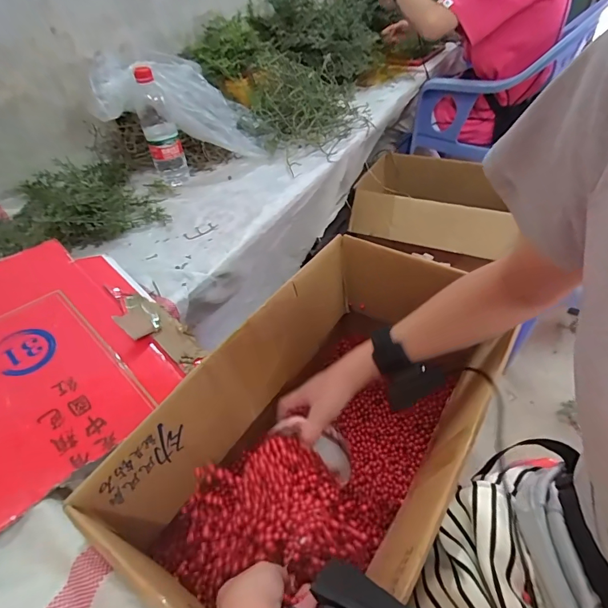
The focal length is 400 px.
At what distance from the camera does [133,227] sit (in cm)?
73.8

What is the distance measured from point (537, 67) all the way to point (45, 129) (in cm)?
121.6

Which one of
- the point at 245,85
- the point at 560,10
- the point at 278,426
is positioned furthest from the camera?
the point at 560,10

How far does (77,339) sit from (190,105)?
526 mm

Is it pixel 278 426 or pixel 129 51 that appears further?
pixel 129 51

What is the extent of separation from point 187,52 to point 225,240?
62.7 cm

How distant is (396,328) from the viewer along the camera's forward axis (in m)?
0.42

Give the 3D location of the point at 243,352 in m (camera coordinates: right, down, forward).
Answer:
(-0.071, 0.057, 0.468)

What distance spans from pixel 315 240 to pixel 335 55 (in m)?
0.52

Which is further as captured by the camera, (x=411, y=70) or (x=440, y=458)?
(x=411, y=70)

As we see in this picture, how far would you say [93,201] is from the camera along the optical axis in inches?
27.09

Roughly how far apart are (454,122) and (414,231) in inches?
16.37

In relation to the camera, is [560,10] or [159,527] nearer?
[159,527]

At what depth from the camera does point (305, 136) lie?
0.93m

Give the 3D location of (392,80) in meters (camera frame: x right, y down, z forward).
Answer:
(0.264, -0.665, 1.189)

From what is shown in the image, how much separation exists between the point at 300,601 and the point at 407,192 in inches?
41.62

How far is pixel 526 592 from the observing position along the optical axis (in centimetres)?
29.4

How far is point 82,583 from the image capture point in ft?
1.09

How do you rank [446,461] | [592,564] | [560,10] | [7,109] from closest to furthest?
[592,564] < [446,461] < [7,109] < [560,10]

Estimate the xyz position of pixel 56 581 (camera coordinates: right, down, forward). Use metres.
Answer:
(-0.210, 0.236, 0.339)

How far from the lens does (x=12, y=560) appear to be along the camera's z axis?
0.36 m

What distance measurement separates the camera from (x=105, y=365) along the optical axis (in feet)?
1.54

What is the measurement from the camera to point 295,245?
104.8 cm
